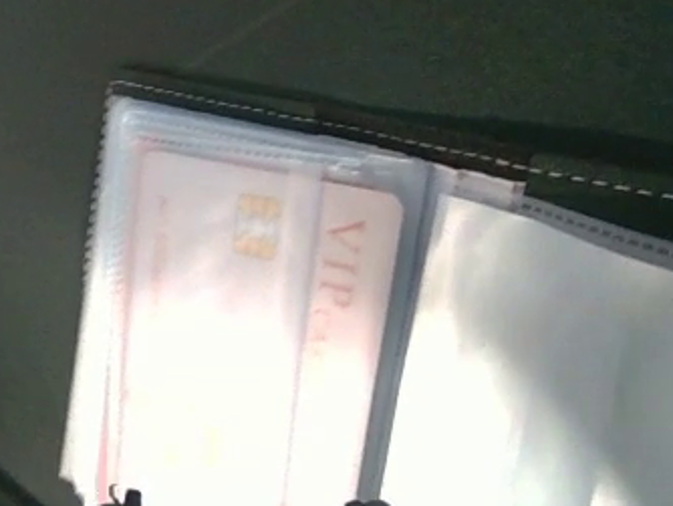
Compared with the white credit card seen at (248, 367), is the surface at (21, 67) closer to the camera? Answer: No.
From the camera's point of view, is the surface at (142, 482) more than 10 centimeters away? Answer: Yes.
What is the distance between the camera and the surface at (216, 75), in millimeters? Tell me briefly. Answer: The range from the camera to the surface at (216, 75) is 161 millimeters.
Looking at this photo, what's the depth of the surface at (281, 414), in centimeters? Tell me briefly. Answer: From the lens, the surface at (281, 414) is about 14.5 centimeters away.
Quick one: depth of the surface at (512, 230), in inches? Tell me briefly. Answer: In this image, the depth of the surface at (512, 230) is roughly 4.9 inches.
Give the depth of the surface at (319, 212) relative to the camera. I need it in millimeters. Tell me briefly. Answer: The surface at (319, 212) is at a depth of 138 millimeters.
